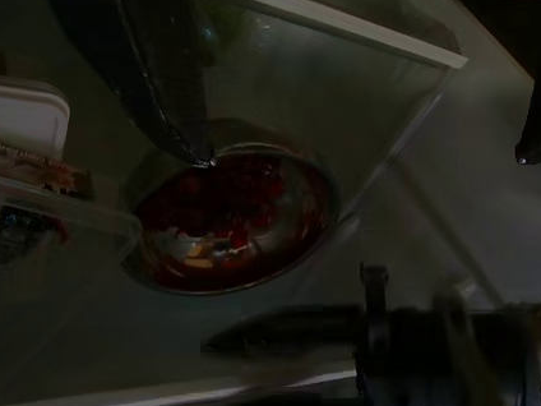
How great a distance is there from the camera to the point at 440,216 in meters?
0.46

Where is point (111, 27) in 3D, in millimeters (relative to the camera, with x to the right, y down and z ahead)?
(-21, -24, 71)

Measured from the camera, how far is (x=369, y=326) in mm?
227

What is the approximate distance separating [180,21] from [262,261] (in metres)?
0.38

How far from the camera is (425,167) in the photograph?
0.48 m

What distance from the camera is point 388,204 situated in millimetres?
521

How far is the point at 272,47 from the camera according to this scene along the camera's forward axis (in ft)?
1.44

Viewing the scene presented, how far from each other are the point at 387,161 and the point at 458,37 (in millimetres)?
140

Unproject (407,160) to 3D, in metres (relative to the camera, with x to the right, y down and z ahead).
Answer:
(0.140, -0.043, 0.504)

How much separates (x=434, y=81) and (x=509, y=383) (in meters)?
0.33

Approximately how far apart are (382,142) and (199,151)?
445 mm

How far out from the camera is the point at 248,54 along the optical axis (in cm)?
44.1

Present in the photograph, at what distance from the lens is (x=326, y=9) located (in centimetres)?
33.4

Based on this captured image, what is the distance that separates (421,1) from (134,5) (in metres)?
0.49

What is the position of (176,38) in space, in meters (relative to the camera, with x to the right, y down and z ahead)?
(-0.015, -0.026, 0.084)

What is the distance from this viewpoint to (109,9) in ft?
0.23

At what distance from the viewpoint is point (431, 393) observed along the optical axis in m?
0.20
